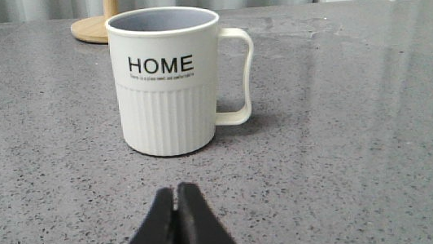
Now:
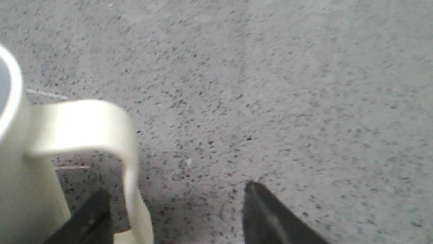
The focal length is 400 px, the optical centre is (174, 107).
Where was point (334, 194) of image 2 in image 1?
[346, 118]
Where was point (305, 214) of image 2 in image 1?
[329, 122]
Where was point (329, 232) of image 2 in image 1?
[340, 128]
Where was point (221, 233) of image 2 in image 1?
[282, 125]
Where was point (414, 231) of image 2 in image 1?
[388, 131]
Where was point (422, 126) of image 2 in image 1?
[405, 100]
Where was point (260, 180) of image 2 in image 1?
[306, 112]
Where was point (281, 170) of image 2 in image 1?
[318, 109]
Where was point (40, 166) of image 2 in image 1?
[217, 46]
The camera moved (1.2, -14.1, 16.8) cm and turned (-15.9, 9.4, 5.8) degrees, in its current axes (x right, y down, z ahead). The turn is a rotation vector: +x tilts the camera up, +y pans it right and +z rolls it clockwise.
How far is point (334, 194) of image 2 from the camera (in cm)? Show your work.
Match in image 1: (346, 118)
Lens distortion: small
Without the rotation = (346, 118) rotated by (15.9, -9.4, -5.8) degrees = (272, -7)
Shift in y = -7 - 194 = -201 px
Pixels from centre = -7 - 107 = -114 px
Depth = (focal length · move down - pixels from centre · move ahead) / shift = (400 · (-14.1) - (-114) · 16.8) / (-201) = (-5640 - (-1915.2)) / (-201) = -3724.8 / (-201) = 18.5 cm
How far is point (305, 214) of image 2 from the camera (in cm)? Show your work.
Match in image 1: (329, 122)
Lens distortion: small
Without the rotation = (329, 122) rotated by (15.9, -9.4, -5.8) degrees = (256, -1)
Shift in y = -1 - 214 = -215 px
Pixels from centre = -1 - 107 = -108 px
Depth = (focal length · move down - pixels from centre · move ahead) / shift = (400 · (-14.1) - (-108) · 16.8) / (-215) = (-5640 - (-1814.4)) / (-215) = -3825.6 / (-215) = 17.8 cm
